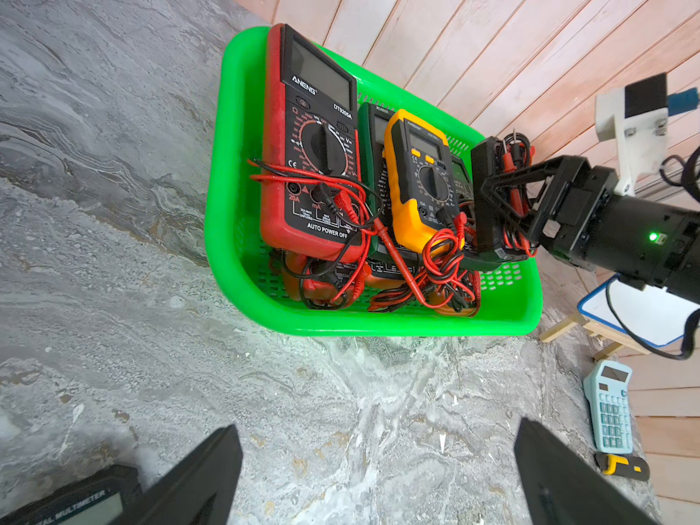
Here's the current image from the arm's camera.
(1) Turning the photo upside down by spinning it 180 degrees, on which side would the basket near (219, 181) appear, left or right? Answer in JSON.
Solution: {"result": "right"}
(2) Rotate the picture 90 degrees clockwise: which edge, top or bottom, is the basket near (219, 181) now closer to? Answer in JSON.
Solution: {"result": "top"}
